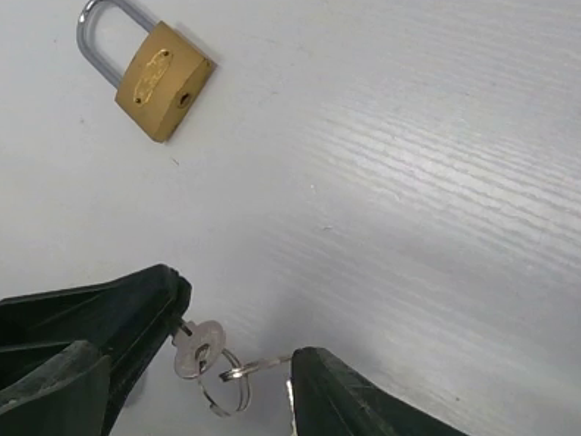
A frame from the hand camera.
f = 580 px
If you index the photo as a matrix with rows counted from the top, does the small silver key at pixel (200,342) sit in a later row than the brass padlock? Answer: yes
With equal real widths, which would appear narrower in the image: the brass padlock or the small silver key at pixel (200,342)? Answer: the brass padlock
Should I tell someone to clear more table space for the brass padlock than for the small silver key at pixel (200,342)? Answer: yes
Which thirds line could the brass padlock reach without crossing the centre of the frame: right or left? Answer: left
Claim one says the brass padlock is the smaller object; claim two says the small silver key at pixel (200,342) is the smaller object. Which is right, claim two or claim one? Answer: claim two
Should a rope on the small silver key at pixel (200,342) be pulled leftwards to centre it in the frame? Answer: no
